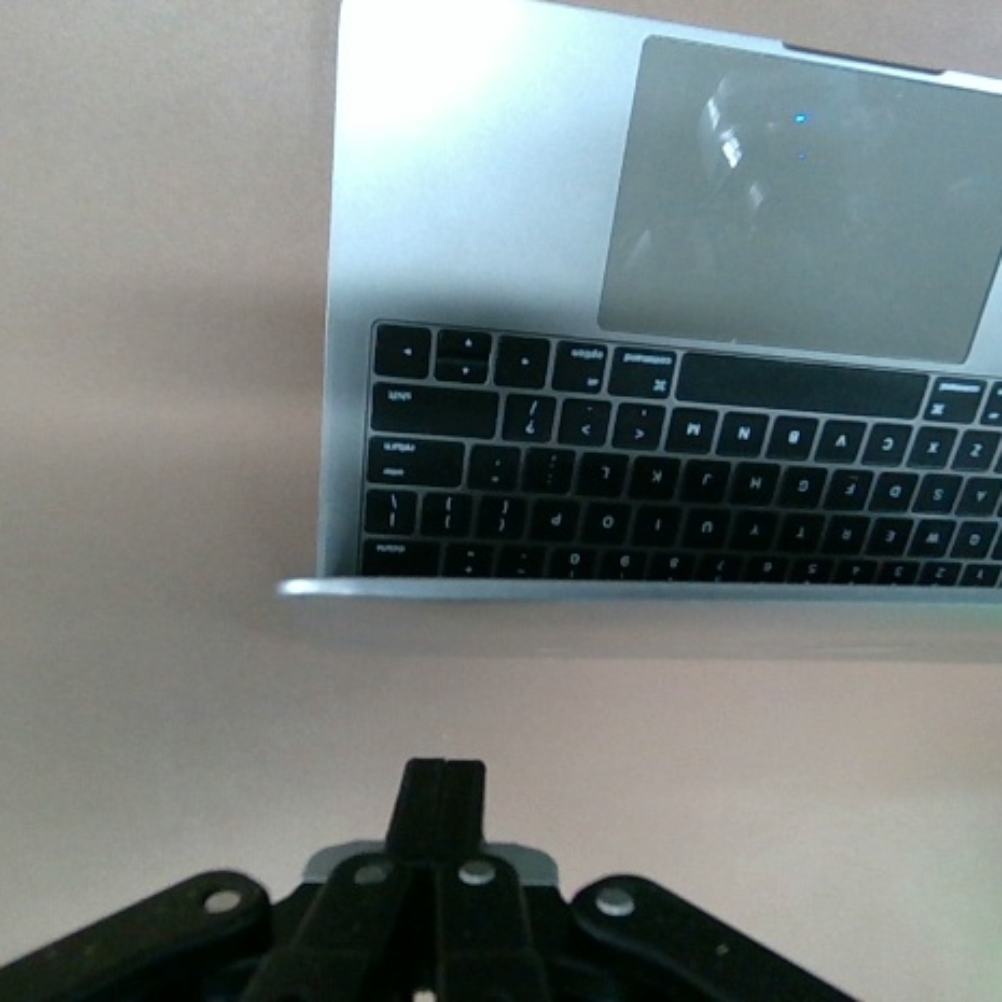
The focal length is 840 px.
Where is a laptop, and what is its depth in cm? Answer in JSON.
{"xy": [697, 307], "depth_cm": 26.7}
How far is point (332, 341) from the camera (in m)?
0.255
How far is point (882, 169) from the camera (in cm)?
25.8
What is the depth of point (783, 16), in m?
0.239
